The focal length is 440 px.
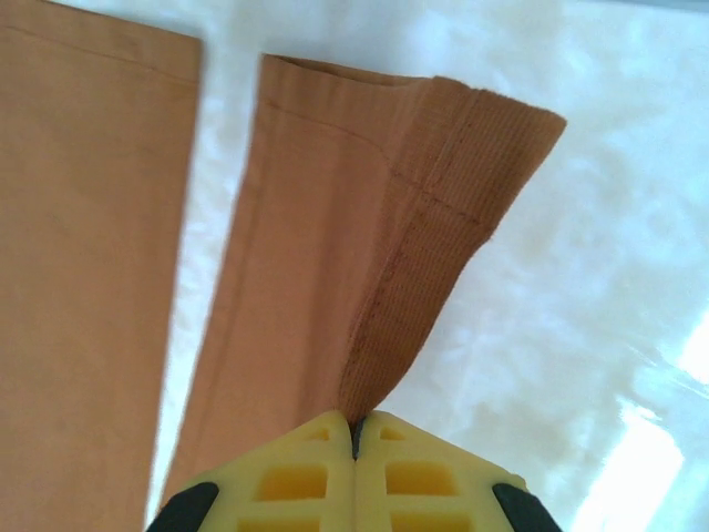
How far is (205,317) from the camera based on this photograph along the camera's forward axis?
24.4cm

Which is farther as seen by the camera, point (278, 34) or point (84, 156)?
point (84, 156)

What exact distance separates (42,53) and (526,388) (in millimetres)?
317

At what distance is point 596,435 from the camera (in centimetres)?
17.6

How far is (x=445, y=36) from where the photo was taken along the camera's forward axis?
0.555ft

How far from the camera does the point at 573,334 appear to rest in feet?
0.565

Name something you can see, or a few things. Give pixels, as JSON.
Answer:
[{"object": "cuff", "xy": [476, 155]}]

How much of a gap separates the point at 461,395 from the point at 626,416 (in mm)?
64

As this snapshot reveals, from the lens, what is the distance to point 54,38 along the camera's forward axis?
246mm

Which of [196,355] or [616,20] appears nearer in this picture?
[616,20]

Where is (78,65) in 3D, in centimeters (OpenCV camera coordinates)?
(-15.6, -11.5, 24.3)

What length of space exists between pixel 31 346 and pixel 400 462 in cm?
34.4

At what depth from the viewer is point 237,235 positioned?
22.4 cm

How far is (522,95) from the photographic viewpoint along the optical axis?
6.42 inches

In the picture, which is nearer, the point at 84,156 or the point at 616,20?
the point at 616,20

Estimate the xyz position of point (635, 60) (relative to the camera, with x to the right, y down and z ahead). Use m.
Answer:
(0.096, -0.072, 0.148)

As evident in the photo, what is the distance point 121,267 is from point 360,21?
19.5cm

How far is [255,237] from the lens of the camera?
22.0 cm
